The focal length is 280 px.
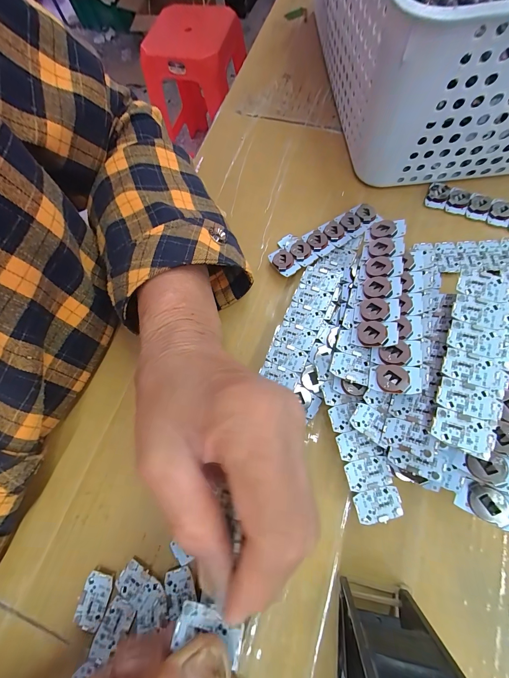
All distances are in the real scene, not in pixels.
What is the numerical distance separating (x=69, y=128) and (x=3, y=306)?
0.124 meters

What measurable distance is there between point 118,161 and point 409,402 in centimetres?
26.6

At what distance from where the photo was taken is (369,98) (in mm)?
218

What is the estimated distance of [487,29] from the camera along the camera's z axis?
0.158 meters

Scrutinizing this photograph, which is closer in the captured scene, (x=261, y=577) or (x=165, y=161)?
(x=261, y=577)

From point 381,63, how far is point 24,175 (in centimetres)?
23.6

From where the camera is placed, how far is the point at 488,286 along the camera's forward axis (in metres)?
0.173

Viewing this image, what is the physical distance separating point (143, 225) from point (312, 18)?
375mm

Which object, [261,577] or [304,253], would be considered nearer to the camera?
[261,577]

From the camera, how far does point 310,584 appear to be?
0.175 m

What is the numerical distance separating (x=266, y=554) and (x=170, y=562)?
13.0 centimetres

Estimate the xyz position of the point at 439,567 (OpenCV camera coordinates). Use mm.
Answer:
(116, 144, 175)

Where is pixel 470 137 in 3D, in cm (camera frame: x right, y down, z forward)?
(17.0, -15.9, 22.0)

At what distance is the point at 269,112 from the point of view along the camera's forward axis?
12.40 inches

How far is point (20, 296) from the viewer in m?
0.154

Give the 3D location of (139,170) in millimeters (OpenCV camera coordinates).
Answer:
(-85, -125, 207)

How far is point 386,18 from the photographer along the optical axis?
175 millimetres

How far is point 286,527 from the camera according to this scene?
0.096 m

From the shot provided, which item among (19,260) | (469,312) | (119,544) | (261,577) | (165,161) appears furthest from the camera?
(165,161)

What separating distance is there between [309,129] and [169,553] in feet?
1.353

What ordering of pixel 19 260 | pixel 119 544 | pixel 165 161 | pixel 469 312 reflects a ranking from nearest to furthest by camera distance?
pixel 19 260 → pixel 469 312 → pixel 119 544 → pixel 165 161

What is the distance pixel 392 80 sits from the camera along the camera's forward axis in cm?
19.2

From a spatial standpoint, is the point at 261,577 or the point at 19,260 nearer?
the point at 261,577
